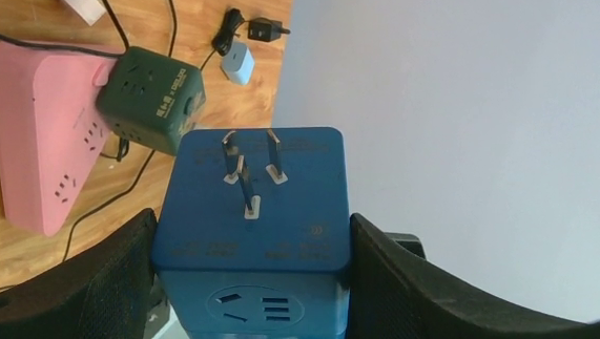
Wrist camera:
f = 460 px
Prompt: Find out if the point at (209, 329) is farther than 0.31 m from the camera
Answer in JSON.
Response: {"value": false}

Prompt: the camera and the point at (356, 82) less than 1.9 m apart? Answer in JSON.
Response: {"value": true}

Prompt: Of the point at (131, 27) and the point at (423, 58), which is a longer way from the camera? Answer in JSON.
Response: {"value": "point at (423, 58)"}

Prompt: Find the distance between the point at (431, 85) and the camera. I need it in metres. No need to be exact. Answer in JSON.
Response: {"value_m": 0.83}

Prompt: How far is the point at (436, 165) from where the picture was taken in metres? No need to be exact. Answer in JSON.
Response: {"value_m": 0.86}

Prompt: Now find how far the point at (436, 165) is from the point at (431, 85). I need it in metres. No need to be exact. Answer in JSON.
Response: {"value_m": 0.15}

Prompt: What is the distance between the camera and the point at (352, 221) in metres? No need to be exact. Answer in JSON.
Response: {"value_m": 0.13}

